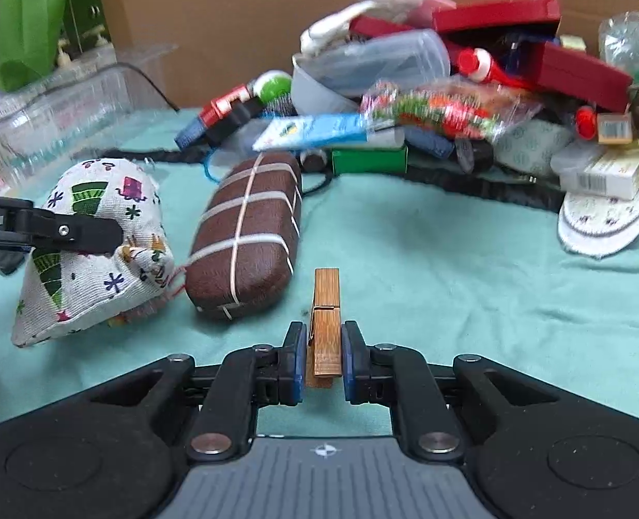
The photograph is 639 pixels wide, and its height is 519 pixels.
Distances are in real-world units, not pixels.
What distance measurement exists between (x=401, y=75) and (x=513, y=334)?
205 millimetres

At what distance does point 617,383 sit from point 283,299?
0.19 meters

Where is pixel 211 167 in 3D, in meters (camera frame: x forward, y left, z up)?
(0.379, 0.112, 0.094)

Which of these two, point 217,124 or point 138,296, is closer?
point 138,296

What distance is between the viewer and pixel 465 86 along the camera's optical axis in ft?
0.72

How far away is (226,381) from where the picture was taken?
3.09 inches

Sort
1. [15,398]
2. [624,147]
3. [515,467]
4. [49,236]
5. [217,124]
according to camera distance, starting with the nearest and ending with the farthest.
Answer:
[515,467]
[49,236]
[15,398]
[624,147]
[217,124]

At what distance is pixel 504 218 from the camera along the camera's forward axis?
0.26 metres

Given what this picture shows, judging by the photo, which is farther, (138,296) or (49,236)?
(138,296)

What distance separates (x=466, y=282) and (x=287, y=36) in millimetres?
392

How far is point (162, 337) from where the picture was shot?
20.8 cm

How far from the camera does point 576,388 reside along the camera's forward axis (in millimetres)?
147

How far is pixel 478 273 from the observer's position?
217 millimetres

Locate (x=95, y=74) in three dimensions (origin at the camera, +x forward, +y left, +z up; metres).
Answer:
(0.398, 0.293, 0.235)

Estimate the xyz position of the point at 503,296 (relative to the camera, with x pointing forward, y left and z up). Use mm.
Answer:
(200, -103, -22)

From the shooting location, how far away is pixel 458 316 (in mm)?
195

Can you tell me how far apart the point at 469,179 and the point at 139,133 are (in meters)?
0.47

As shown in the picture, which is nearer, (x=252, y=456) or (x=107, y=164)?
(x=252, y=456)

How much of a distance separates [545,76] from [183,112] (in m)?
0.52

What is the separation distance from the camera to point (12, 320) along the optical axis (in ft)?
0.76

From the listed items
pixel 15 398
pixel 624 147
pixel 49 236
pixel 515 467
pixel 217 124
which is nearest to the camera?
pixel 515 467

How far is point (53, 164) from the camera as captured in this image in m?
0.45

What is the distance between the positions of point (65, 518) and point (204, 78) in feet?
1.97
